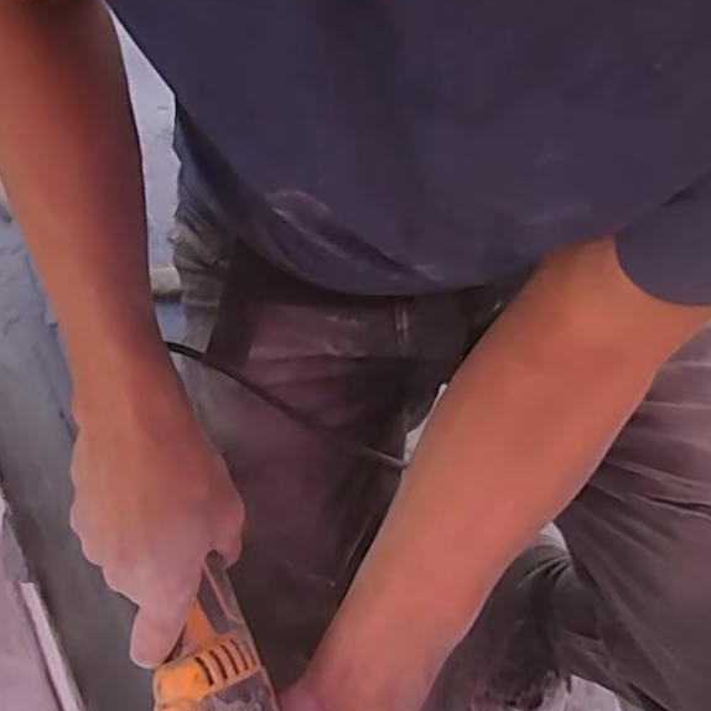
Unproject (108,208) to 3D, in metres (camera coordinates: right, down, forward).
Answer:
(-0.125, -0.072, 0.350)

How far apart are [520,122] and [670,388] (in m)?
0.207

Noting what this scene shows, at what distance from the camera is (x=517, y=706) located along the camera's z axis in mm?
719

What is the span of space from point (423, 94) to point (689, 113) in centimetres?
8.4

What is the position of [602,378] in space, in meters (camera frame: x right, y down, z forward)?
(0.115, 0.014, 0.371)

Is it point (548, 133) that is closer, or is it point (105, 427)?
point (548, 133)

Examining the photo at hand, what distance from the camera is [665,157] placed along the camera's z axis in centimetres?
27.4

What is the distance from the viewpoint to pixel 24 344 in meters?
0.819

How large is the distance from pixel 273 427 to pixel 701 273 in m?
0.291

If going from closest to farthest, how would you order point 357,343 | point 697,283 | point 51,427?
point 697,283, point 357,343, point 51,427

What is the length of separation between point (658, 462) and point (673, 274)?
0.407 feet

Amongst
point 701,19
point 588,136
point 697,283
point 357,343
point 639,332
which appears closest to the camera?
point 701,19

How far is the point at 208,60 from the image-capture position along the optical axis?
0.294 metres

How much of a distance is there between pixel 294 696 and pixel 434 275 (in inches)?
9.89

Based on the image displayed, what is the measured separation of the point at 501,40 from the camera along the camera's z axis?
0.812ft

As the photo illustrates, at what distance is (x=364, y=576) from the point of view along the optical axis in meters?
0.401

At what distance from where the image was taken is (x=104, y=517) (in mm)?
353

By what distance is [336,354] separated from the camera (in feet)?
1.686

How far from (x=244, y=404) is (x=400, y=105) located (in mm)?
275

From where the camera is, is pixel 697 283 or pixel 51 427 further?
pixel 51 427

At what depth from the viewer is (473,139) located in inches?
11.54

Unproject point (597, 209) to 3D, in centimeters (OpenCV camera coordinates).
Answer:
(9.1, -5.4, 30.9)
